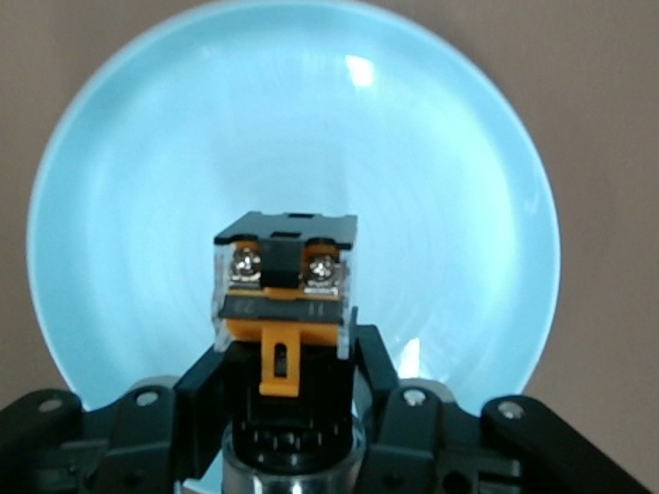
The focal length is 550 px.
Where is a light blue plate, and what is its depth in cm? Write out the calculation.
Position in the image: (269, 103)
Opposite edges: (33, 198), (552, 204)
Size in pixels = √((552 − 33)² + (204 − 198)²) = 519 px
Physical size ≈ 17.8 cm
Distance = focal length × physical size ÷ size in pixels = 550 × 17.8 ÷ 519 = 18.9 cm
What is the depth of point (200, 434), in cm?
9.8
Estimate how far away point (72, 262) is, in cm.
20.0
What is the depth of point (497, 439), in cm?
10.4
